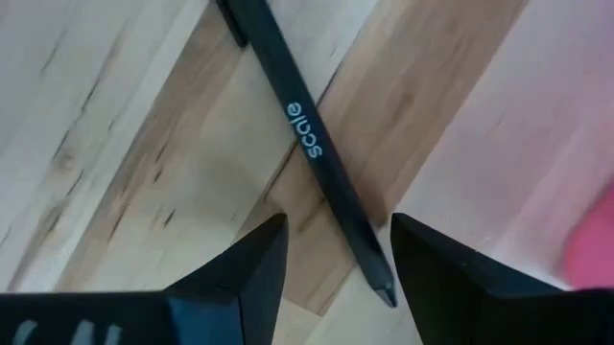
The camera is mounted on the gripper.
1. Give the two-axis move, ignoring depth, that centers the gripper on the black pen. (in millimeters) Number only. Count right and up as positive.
[-30, +67]
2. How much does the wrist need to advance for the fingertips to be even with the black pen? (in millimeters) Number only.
6
